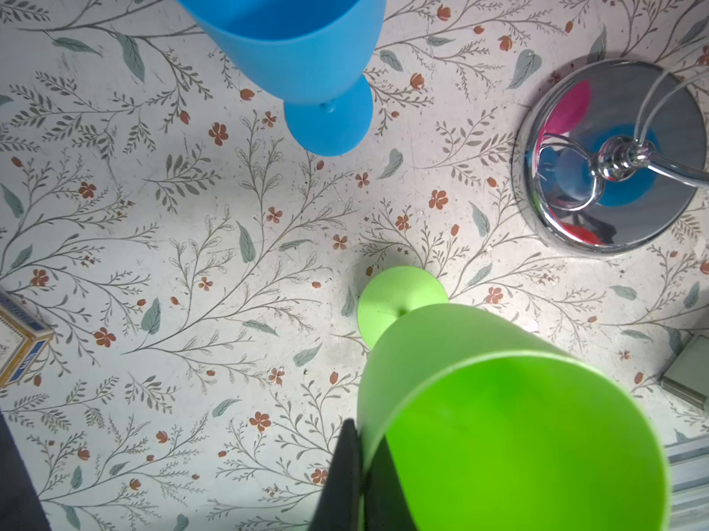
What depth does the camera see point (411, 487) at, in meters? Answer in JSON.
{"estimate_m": 0.115}
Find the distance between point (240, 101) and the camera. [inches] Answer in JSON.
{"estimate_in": 10.1}
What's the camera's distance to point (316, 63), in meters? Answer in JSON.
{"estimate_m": 0.111}
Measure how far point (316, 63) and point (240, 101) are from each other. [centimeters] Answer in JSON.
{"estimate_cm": 17.9}
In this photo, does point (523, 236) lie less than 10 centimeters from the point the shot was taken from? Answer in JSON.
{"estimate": false}
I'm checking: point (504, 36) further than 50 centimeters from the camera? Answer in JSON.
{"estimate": false}
